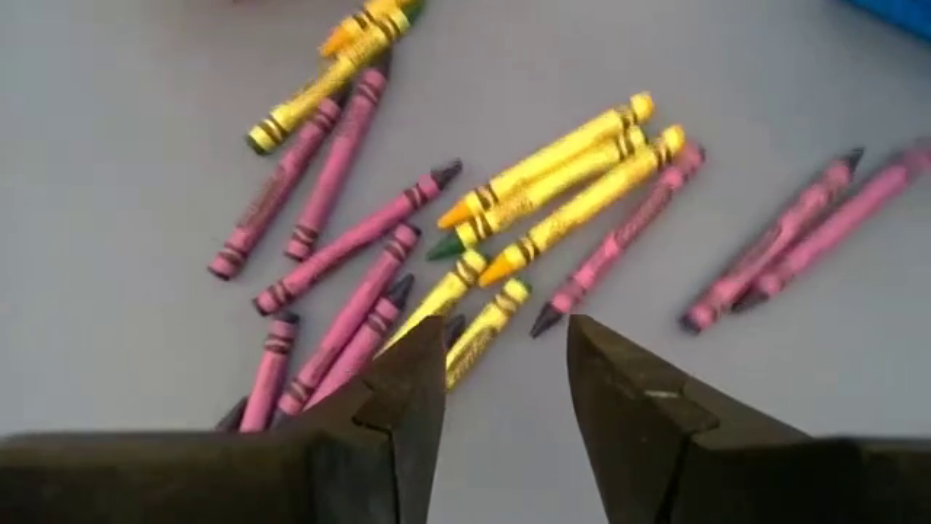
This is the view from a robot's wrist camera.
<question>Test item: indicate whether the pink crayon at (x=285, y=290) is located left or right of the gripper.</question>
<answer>left</answer>
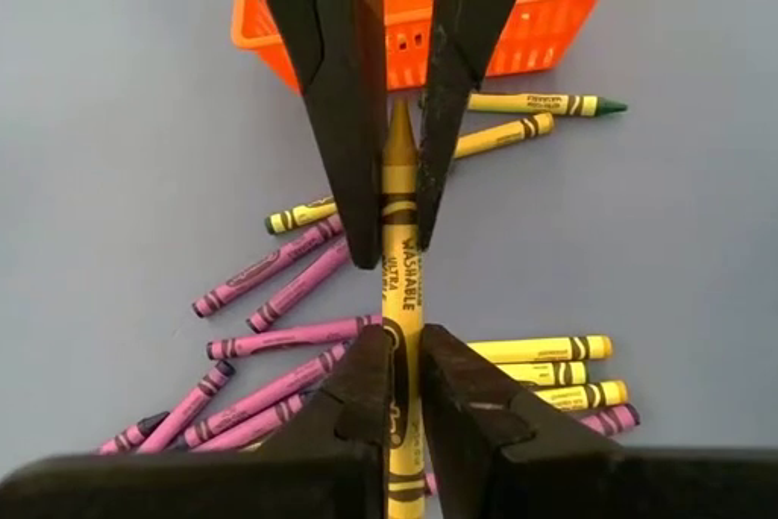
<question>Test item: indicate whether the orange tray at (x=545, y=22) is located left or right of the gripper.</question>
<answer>right</answer>
